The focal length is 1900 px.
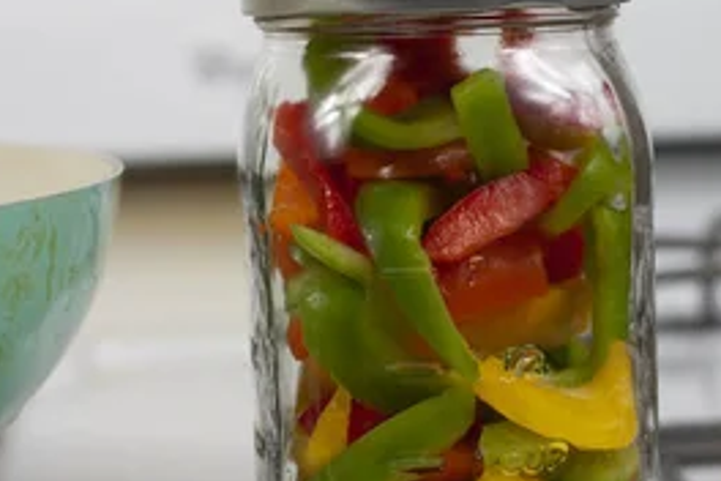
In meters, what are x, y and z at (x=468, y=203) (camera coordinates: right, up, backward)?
(0.03, 0.01, -0.46)

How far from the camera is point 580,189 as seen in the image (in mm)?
471

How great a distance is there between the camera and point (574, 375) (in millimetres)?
476

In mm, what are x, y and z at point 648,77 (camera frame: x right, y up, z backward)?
(138, 78, -903)

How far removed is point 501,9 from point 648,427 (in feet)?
0.39

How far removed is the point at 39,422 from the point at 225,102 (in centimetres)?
19

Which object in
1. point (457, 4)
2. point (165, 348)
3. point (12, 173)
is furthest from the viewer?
point (165, 348)

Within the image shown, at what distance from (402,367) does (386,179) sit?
0.15 ft

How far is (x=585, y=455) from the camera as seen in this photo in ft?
1.55

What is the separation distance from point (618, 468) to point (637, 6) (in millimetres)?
457

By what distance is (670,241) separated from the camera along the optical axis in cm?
87

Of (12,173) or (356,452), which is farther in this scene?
(12,173)

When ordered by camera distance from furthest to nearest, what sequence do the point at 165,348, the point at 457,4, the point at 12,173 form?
the point at 165,348
the point at 12,173
the point at 457,4

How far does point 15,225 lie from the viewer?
460 mm

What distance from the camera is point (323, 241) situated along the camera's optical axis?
18.5 inches

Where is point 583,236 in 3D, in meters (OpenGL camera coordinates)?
(0.06, 0.00, -0.48)

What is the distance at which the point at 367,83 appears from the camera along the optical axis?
0.48 metres

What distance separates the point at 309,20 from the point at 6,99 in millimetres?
432

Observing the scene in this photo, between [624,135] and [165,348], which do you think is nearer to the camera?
[624,135]

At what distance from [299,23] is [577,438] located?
0.13 meters

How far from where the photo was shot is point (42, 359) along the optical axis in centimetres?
49

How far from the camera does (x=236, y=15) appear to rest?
890 millimetres

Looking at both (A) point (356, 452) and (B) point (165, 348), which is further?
(B) point (165, 348)
